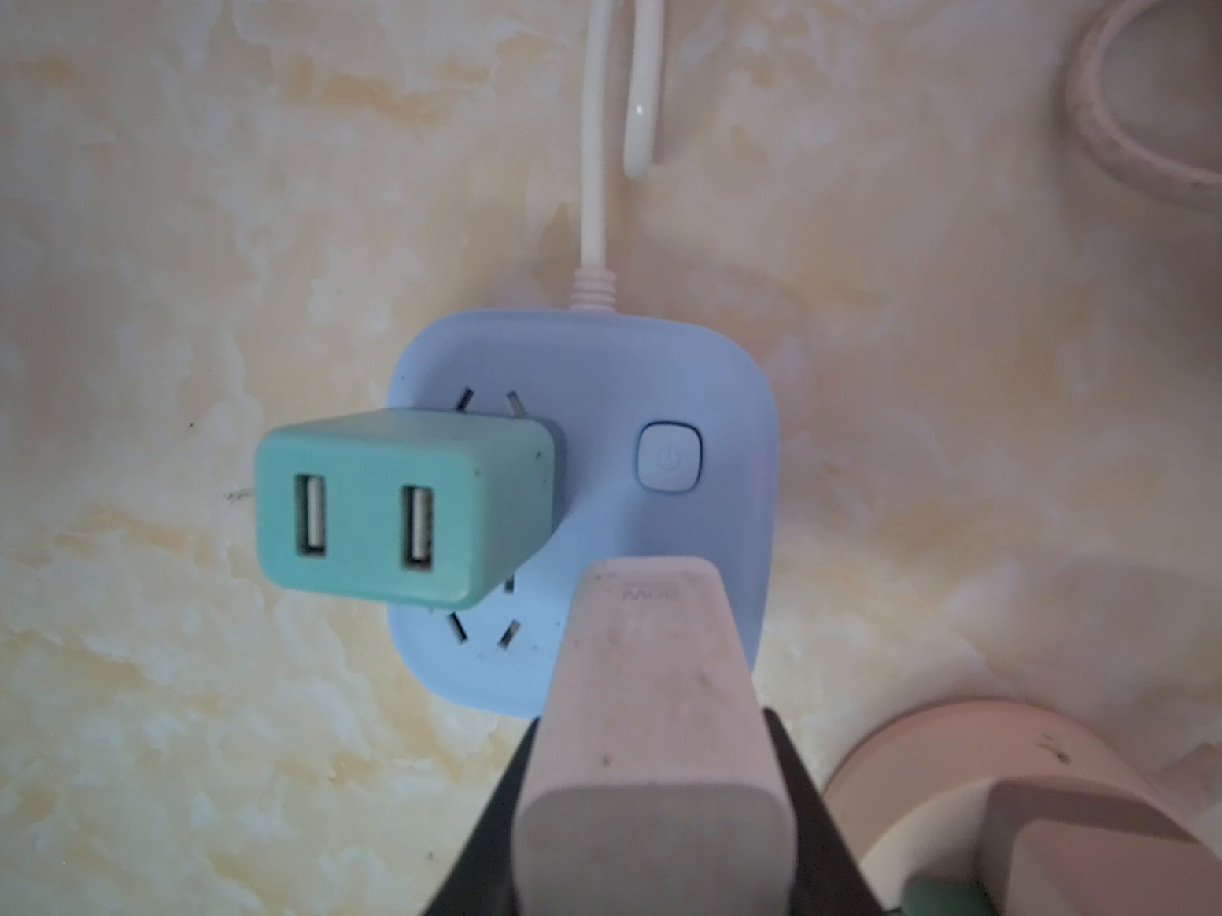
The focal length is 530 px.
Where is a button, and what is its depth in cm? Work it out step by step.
Pixel: (666, 441)
Edge pixels: (637, 457), (701, 457)
Apparent size = 701 − 637 = 64 px
Real size ≈ 1.5 cm
Depth = focal length × real size ÷ apparent size = 530 × 1.5 ÷ 64 = 12.4 cm
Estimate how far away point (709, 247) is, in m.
0.15
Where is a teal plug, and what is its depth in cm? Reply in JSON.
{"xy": [404, 500], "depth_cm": 8.4}
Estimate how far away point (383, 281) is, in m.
0.16
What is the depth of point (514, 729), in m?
0.17
